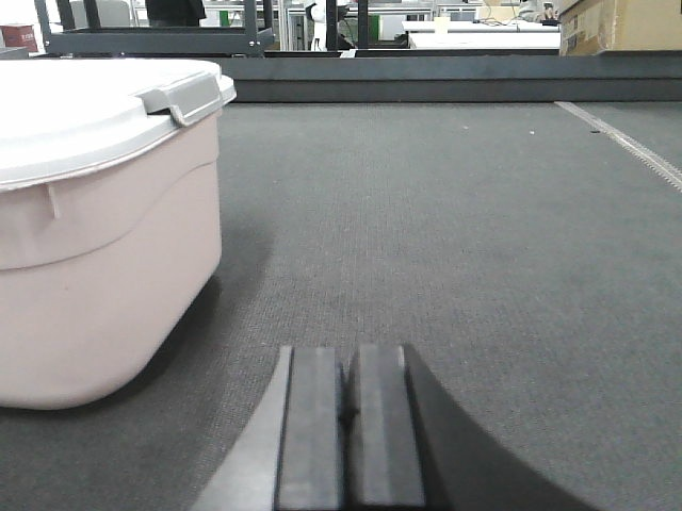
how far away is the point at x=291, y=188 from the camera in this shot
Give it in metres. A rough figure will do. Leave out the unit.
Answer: 0.61
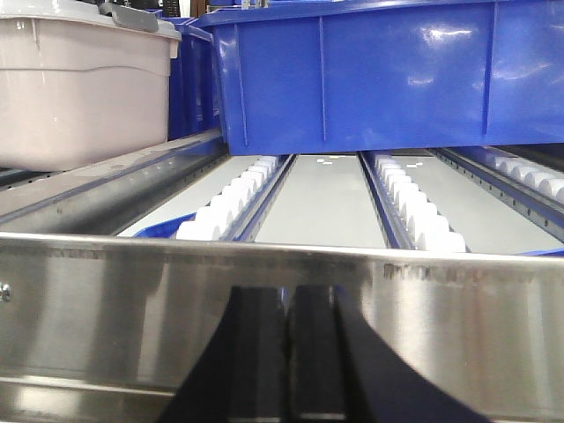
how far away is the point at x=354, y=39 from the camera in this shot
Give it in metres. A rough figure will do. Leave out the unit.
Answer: 0.51
